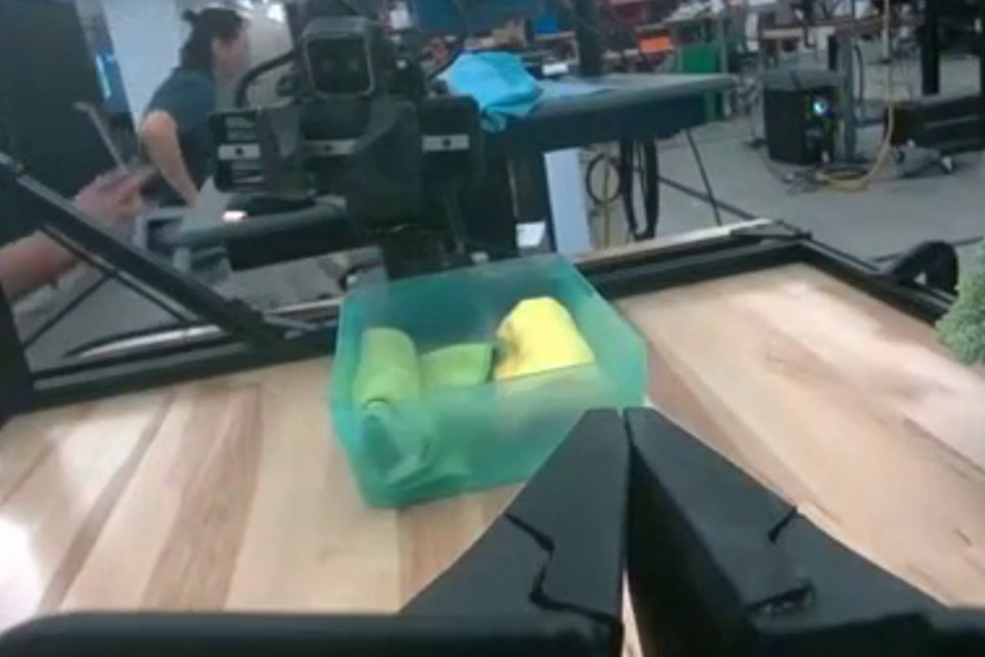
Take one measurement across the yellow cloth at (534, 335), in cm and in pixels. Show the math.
Real size ≈ 5.5 cm
Endpoints: (500, 342), (576, 328)
Apparent size = √((576 − 500)² + (342 − 328)²) = 77 px
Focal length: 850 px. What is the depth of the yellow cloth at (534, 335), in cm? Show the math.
Depth = focal length × real size ÷ apparent size = 850 × 5.5 ÷ 77 = 60.7 cm
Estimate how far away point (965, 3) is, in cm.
448.4
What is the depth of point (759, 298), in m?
0.723
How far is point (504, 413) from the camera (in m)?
0.474
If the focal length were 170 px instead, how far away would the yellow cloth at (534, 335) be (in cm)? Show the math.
Depth = focal length × real size ÷ apparent size = 170 × 5.5 ÷ 77 = 12.1 cm
